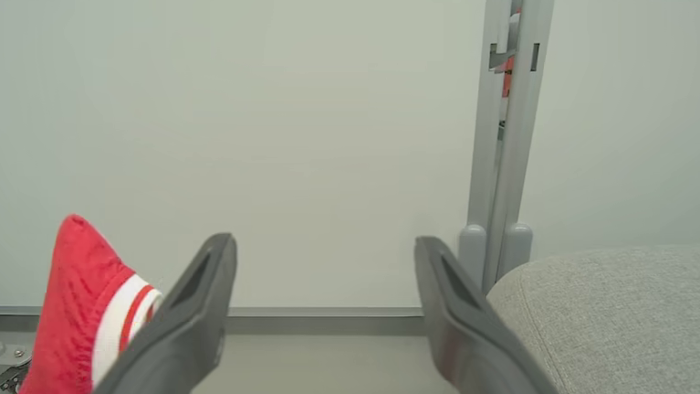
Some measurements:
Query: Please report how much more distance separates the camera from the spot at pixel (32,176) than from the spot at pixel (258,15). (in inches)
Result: 3.6 inches
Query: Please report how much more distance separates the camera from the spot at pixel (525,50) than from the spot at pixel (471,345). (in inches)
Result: 20.7 inches
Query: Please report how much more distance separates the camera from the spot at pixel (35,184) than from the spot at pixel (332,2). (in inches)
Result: 4.0 inches
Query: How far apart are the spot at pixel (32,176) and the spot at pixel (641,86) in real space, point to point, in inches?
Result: 35.5 inches
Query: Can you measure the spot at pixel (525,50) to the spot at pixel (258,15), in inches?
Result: 13.7 inches
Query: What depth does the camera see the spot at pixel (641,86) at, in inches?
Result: 24.3 inches
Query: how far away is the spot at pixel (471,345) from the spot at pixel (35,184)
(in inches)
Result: 31.7 inches
